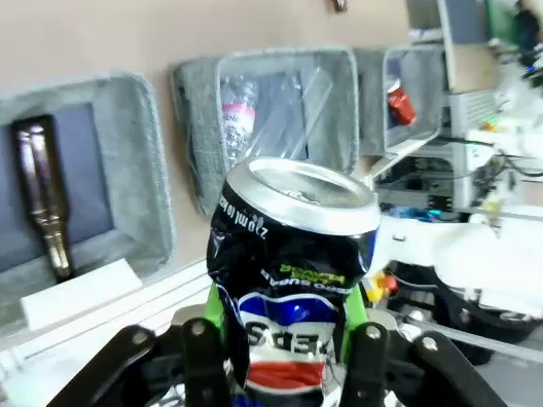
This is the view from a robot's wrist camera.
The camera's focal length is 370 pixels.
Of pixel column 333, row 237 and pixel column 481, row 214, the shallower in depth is pixel column 333, row 237.
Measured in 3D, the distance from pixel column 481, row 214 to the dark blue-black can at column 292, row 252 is 191 centimeters.
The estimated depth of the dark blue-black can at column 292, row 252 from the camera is 11 centimeters.
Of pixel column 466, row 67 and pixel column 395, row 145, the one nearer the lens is pixel column 395, row 145.
